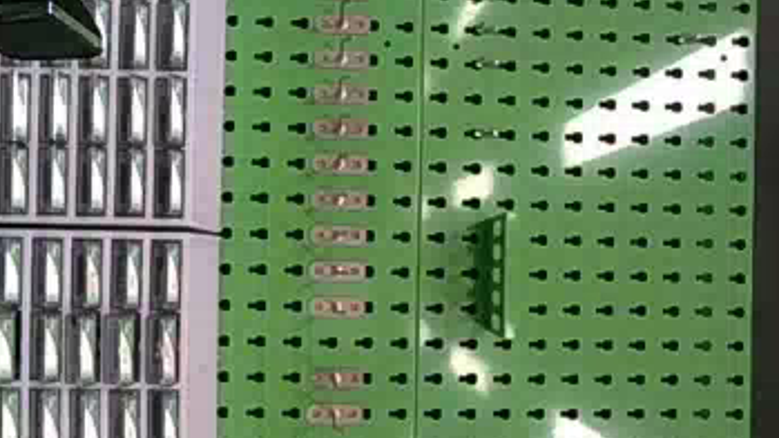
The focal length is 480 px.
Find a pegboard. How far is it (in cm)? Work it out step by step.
Position in the image: (543, 119)
Edges: (224, 248), (751, 248)
Size in pixels = 751 − 224 = 527 px
Actual size ≈ 75.9 cm
Distance = focal length × actual size ÷ size in pixels = 480 × 75.9 ÷ 527 = 69.1 cm
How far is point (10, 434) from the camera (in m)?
0.507
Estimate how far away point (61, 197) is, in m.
0.514
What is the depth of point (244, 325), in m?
0.669
